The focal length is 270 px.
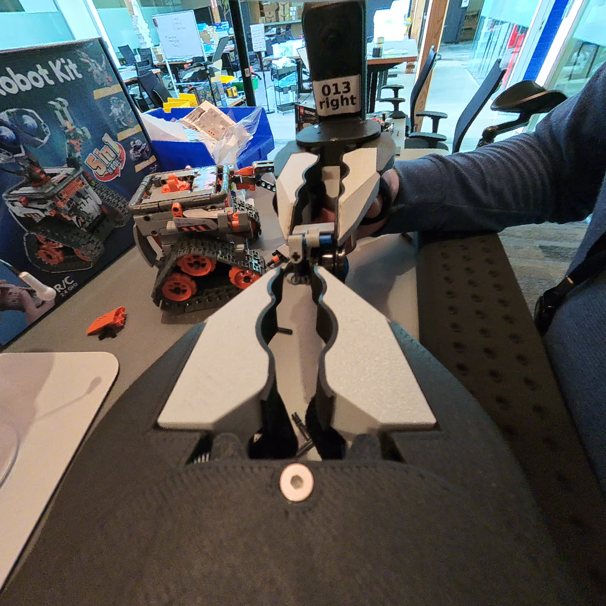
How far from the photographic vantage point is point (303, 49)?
2333 mm

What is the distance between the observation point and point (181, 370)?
76 mm

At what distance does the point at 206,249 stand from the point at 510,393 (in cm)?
28.8

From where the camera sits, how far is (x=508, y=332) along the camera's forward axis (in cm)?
24.1

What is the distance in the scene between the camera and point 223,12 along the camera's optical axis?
4.694 m

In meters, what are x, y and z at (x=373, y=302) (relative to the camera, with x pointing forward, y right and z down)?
(0.303, 0.078, -0.002)

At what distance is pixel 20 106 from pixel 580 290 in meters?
0.548

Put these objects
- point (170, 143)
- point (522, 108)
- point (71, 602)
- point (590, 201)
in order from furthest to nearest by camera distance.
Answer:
1. point (522, 108)
2. point (170, 143)
3. point (590, 201)
4. point (71, 602)

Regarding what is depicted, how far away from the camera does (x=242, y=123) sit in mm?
418

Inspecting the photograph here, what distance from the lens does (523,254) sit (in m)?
1.932

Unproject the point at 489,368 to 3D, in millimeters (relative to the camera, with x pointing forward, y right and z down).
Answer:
(219, 149, 52)

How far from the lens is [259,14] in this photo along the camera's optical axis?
484.4cm

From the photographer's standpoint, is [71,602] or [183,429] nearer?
[71,602]

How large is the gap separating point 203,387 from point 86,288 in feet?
1.267

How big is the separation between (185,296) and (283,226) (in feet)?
0.639

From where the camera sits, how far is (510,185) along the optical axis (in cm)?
31.0

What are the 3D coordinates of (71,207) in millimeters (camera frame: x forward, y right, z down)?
(320, -287, -118)

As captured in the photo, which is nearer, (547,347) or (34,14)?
(547,347)

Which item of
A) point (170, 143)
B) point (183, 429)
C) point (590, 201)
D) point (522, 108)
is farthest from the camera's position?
point (522, 108)

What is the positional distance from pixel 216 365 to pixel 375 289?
263 millimetres

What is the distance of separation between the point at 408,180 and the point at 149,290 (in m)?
0.339

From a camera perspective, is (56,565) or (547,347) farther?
(547,347)

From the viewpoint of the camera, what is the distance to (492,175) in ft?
1.010
